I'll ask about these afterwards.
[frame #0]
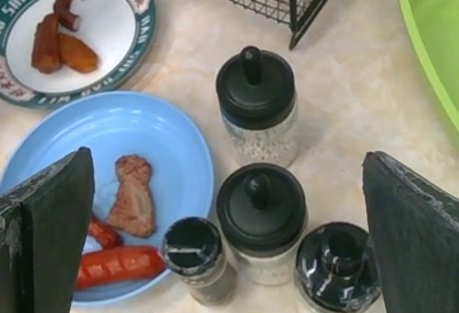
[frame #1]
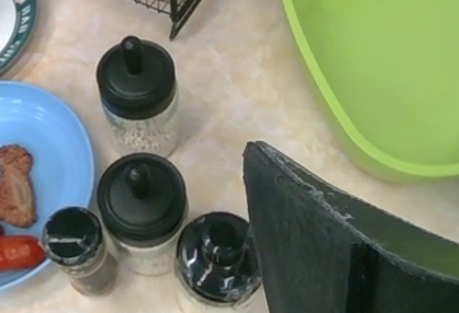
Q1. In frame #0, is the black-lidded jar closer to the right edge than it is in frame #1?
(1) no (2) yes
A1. 2

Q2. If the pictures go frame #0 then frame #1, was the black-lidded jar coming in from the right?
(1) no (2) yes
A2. 2

